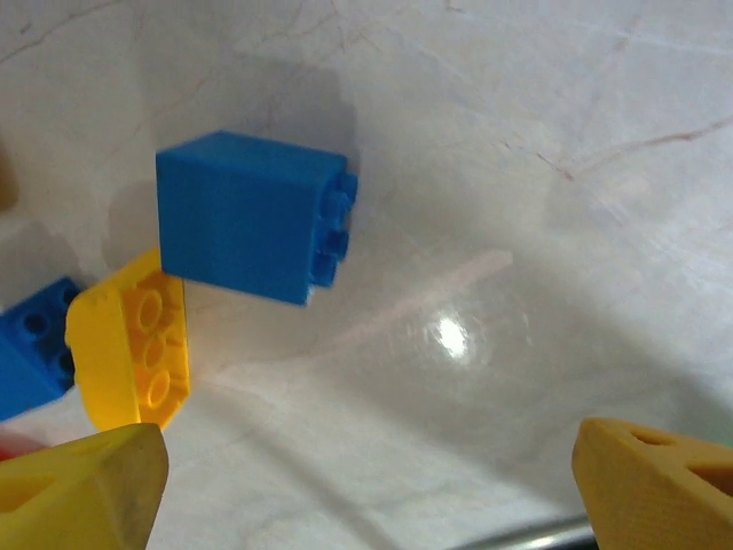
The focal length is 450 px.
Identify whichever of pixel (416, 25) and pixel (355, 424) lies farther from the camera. Pixel (355, 424)
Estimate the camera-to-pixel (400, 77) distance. 0.113 m
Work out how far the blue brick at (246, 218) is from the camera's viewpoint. 0.103 m
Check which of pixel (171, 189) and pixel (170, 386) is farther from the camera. Pixel (170, 386)
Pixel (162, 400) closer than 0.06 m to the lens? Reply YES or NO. NO
